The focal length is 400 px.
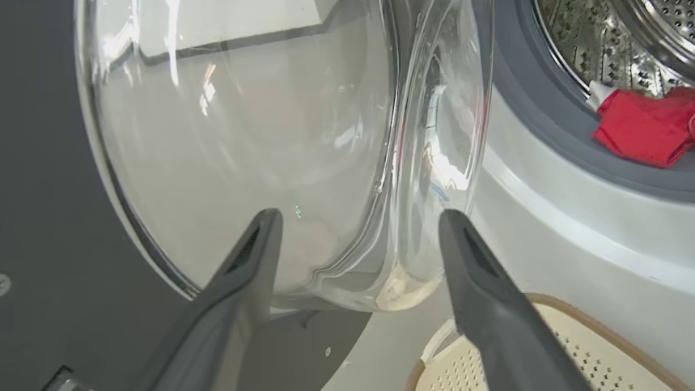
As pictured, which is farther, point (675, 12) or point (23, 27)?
point (675, 12)

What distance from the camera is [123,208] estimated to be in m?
0.17

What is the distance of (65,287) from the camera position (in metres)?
0.15

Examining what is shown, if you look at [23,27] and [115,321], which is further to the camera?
[115,321]

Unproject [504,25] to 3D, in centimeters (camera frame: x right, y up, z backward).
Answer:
(15.7, 17.0, -38.3)

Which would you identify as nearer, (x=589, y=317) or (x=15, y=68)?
(x=15, y=68)

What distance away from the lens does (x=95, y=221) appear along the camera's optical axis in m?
0.16

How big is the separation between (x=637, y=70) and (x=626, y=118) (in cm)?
25.4

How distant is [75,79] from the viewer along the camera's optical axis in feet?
0.49

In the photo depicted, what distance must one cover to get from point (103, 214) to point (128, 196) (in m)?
0.01

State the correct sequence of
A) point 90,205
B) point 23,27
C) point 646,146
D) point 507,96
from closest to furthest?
point 23,27
point 90,205
point 646,146
point 507,96

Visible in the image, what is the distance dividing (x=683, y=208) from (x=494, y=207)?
0.21 meters

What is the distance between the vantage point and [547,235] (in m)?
0.45

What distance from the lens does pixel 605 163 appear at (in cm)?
36.0

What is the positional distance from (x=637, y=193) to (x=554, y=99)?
0.12 metres

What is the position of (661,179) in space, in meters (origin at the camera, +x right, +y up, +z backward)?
(0.256, 0.013, -0.321)

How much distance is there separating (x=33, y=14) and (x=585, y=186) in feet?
1.44

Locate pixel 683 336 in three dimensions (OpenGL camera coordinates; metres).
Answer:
(0.307, -0.129, -0.368)

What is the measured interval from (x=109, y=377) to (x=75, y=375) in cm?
1.5

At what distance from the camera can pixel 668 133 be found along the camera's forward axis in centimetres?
32.5

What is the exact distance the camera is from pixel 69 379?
0.509ft

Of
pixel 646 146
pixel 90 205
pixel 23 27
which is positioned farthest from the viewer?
pixel 646 146

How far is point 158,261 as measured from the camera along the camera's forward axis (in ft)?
0.61
